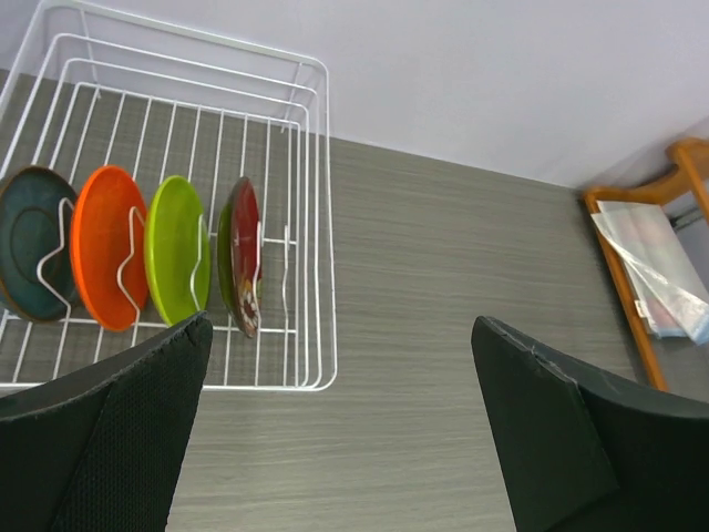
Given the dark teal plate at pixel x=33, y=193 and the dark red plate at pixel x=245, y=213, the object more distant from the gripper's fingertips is the dark teal plate.
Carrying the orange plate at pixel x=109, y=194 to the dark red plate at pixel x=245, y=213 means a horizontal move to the right in the frame.
